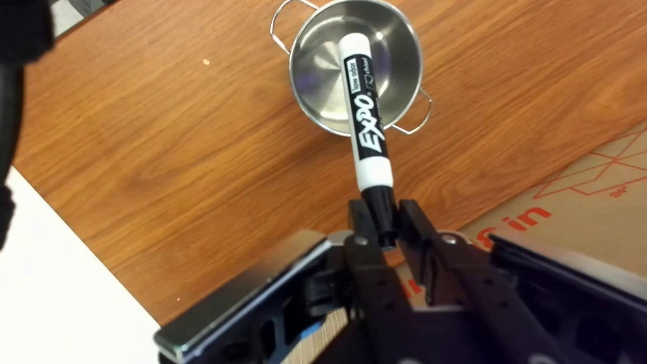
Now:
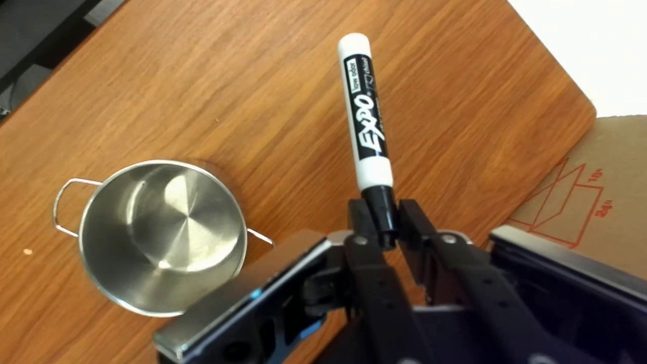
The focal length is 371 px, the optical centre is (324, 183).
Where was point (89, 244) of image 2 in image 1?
[294, 58]
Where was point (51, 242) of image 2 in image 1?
[226, 59]
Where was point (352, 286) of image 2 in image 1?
on the gripper
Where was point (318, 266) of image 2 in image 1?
on the gripper
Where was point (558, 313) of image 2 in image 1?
on the gripper
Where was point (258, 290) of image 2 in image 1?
on the gripper
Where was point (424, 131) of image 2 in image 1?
[555, 52]
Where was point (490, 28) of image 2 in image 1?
out of view
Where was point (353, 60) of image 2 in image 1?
moved
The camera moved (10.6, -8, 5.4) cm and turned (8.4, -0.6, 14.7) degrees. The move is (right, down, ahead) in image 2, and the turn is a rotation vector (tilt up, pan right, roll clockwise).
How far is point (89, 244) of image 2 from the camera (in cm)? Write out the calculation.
Same point in image 1: (294, 58)
Lens distortion: small
Without the rotation = (294, 58) rotated by (-8.4, 0.6, -14.7) degrees = (276, 126)
Parallax in x = 276 - 89 = 187 px
Pixels from centre = 276 - 324 = -48 px
Depth = (focal length × move right - pixels from centre × move ahead) / parallax = (371 × 10.6 - (-48) × 5.4) / 187 = (3932.6 - (-259.2)) / 187 = 4191.8 / 187 = 22.4 cm
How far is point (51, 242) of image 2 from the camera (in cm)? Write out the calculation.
Same point in image 1: (226, 59)
Lens distortion: small
Without the rotation = (226, 59) rotated by (-8.4, 0.6, -14.7) degrees = (213, 144)
Parallax in x = 213 - 51 = 162 px
Pixels from centre = 213 - 324 = -111 px
Depth = (focal length × move right - pixels from centre × move ahead) / parallax = (371 × 10.6 - (-111) × 5.4) / 162 = (3932.6 - (-599.4)) / 162 = 4532 / 162 = 28.0 cm
